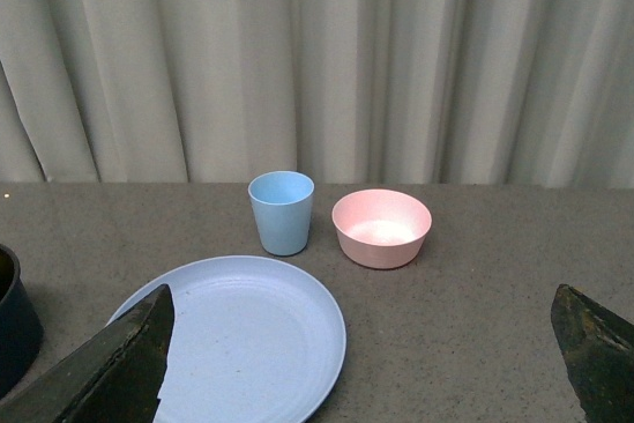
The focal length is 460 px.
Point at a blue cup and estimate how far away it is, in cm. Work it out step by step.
Position in the image: (282, 212)
Edges: (253, 213), (311, 213)
Size in pixels = 311 - 253 = 58 px
True size: about 6.7 cm
Distance = focal length * true size / size in pixels = 460 * 6.7 / 58 = 53.1 cm
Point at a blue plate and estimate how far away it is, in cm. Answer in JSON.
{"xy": [240, 354], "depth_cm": 42.6}
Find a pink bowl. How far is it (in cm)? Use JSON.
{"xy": [381, 228], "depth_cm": 59.9}
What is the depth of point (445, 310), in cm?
47.6
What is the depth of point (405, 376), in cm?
40.8
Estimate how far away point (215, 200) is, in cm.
67.2
